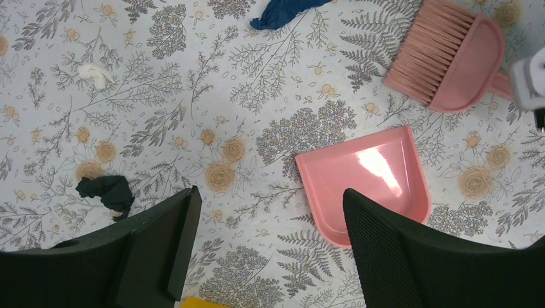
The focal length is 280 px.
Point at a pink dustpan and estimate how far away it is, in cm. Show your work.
Location: (369, 163)
Opposite edges: (310, 205), (422, 172)
Size in pixels = sqrt((422 - 310)^2 + (205 - 172)^2) = 117 px
Real size: about 14.1 cm
Distance from the camera = focal length * real size / size in pixels = 280 * 14.1 / 117 = 33.7 cm
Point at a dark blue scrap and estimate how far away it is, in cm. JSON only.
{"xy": [277, 22], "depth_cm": 34.0}
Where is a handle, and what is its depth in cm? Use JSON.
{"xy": [500, 86], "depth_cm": 32.9}
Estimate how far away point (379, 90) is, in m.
0.345
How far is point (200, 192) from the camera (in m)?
0.370
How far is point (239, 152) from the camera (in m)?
0.362
